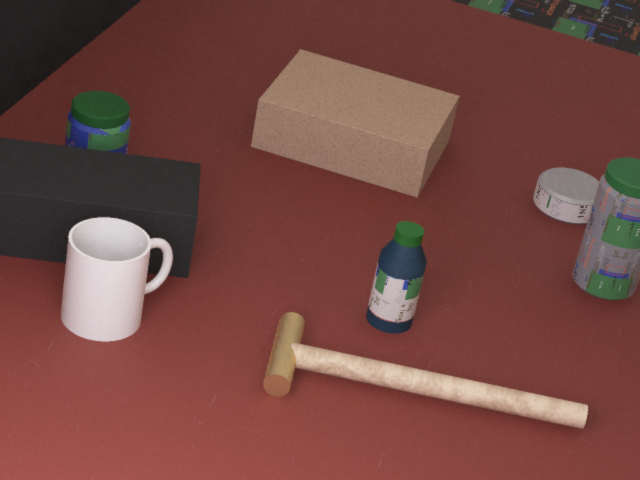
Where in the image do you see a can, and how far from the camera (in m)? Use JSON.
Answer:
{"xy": [566, 195], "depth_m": 1.967}

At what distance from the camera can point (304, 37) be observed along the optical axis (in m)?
2.30

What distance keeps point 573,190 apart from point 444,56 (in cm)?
42.0

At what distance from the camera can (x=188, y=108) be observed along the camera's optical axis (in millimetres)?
2065

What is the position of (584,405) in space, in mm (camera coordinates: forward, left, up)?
(1628, -264, -165)

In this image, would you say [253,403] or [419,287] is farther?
[419,287]

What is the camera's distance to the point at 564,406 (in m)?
1.62

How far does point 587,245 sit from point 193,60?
63.6 cm

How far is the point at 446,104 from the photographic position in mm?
2045

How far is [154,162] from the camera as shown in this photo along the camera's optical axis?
70.15 inches

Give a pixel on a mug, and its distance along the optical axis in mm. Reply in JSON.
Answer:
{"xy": [108, 286], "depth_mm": 1591}

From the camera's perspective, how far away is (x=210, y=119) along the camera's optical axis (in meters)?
2.05

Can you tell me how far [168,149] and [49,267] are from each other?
305mm

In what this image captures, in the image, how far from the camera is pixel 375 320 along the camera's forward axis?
5.646 feet

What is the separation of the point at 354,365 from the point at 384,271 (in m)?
0.12

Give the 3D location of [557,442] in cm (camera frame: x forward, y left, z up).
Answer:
(161.2, -23.5, -20.0)

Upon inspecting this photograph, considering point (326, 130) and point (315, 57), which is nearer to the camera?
point (326, 130)

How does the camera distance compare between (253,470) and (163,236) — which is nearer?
(253,470)

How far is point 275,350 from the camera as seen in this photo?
1.62m
